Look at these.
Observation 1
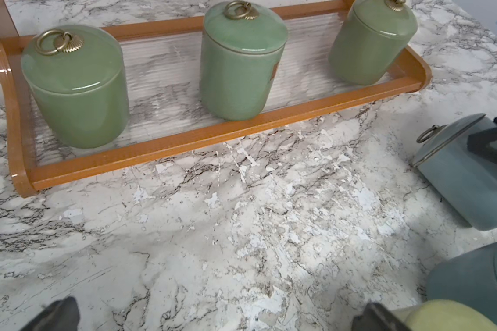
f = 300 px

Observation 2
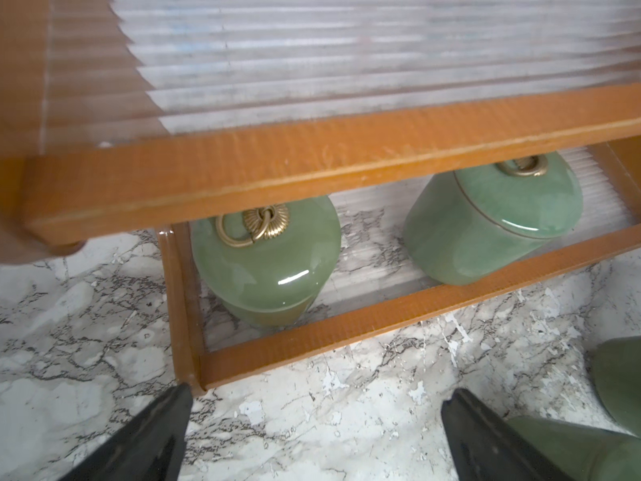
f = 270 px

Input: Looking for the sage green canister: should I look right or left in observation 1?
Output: right
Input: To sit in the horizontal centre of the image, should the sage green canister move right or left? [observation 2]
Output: left
